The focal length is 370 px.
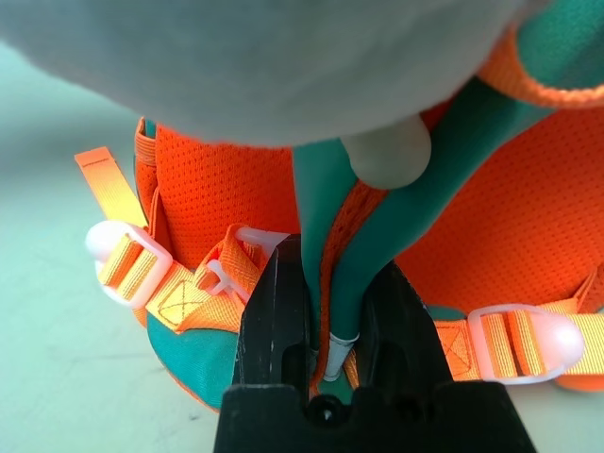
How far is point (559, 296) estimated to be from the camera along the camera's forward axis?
133 millimetres

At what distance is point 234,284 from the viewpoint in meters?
0.125

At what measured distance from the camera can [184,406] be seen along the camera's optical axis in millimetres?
189

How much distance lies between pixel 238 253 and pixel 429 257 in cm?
6.7

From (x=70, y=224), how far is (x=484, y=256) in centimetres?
26.3

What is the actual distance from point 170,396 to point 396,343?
0.511 ft

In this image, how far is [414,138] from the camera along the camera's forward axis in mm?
64

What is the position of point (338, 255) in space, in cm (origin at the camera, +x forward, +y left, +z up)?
(8.9, -1.0, -0.7)

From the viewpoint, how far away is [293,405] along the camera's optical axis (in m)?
0.062

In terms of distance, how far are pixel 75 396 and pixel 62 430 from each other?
0.016 m

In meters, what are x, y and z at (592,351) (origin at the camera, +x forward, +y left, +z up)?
(0.130, -0.105, -0.045)

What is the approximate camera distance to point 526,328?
0.130 metres

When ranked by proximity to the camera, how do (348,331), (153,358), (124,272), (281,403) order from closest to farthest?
(281,403), (348,331), (124,272), (153,358)

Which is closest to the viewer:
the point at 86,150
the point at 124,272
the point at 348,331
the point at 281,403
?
the point at 281,403

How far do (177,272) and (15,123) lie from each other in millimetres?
305

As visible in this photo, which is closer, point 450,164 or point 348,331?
point 450,164

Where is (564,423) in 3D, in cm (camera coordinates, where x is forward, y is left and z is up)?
(20.8, -15.2, -11.2)

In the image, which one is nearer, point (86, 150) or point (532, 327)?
point (532, 327)

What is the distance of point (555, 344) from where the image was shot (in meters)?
0.127

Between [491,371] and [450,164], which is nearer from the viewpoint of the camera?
[450,164]

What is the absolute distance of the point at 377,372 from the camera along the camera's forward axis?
8.6cm

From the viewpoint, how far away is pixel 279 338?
0.079 metres
